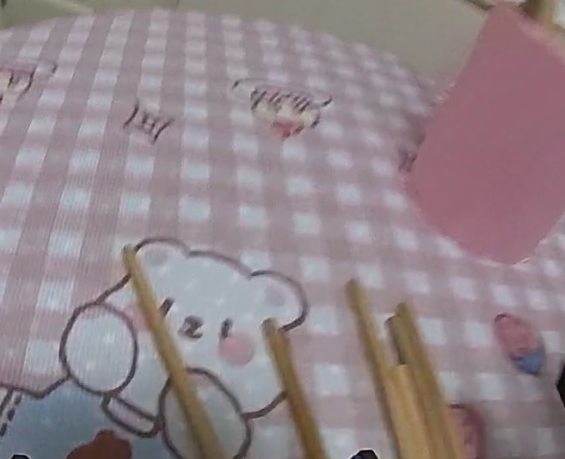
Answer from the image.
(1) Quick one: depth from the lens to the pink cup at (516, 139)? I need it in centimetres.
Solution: 20.7 centimetres
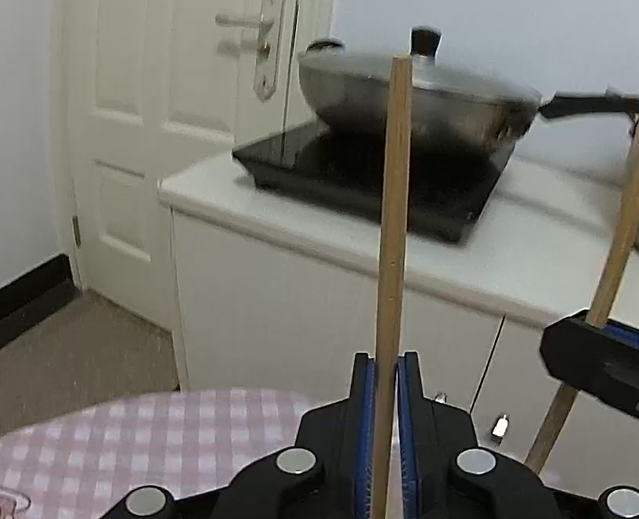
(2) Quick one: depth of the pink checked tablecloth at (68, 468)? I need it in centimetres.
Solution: 27.7 centimetres
